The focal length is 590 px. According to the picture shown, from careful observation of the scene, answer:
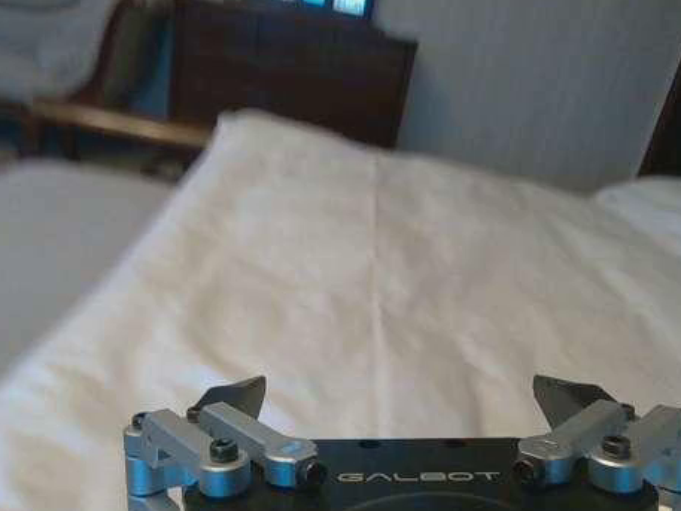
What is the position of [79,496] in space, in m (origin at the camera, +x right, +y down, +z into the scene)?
(-0.157, 0.146, 0.360)

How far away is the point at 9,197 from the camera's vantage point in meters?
1.233

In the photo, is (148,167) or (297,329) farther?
(148,167)

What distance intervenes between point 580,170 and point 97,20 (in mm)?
2733

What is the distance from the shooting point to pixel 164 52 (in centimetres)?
323.4

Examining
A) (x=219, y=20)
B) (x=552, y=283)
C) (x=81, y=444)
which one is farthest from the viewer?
(x=219, y=20)

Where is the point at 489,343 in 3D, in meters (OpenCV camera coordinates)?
(0.163, 0.096, 0.635)

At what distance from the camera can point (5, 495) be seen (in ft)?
1.151

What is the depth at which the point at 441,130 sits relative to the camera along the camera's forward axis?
343.0cm

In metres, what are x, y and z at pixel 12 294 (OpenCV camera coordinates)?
(-0.484, 0.057, 0.885)

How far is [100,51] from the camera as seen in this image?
260.6 centimetres

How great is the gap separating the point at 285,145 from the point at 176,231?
56.5cm

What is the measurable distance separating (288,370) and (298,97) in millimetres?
2552

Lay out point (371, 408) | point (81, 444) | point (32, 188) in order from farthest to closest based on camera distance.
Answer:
point (32, 188)
point (371, 408)
point (81, 444)

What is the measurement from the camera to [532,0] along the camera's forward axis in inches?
124.52

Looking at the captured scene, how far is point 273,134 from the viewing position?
54.35 inches

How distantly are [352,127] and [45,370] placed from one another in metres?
2.604

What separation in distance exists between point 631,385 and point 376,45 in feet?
8.129

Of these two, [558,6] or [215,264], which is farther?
[558,6]

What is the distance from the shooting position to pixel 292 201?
0.958 m

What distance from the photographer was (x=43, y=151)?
1.584 meters

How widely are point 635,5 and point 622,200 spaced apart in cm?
224.7
